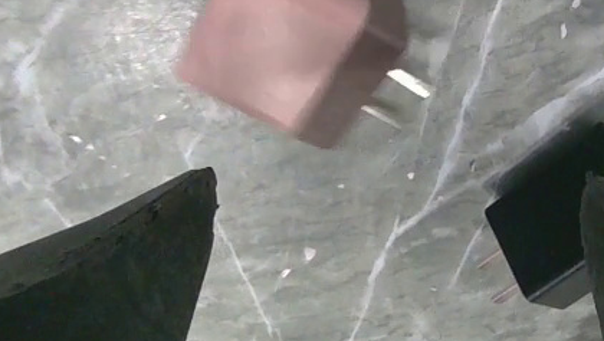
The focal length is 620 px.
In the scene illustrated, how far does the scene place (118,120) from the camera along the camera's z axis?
19.4 centimetres

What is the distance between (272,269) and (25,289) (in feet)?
0.488

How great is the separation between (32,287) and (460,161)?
138mm

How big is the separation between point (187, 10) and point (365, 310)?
134 millimetres

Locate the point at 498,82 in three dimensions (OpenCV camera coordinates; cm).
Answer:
(5.8, -2.6, 17.7)

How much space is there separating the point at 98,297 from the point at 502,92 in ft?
0.409

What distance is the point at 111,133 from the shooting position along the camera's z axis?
0.647 feet

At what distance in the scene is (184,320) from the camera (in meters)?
0.139

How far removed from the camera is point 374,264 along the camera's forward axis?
0.229 metres

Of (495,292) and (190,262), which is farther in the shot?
(495,292)

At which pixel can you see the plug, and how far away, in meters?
(291,38), 0.149 meters

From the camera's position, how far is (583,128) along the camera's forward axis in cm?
18.5

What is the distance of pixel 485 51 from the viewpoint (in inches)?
6.70

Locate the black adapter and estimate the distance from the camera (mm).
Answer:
[554, 213], 178 mm

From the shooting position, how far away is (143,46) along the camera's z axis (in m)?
0.178

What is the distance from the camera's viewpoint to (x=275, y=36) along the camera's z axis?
150 mm

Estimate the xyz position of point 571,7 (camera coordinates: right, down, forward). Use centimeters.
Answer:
(7.4, -4.5, 15.9)

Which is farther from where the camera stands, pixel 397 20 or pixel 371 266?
pixel 371 266
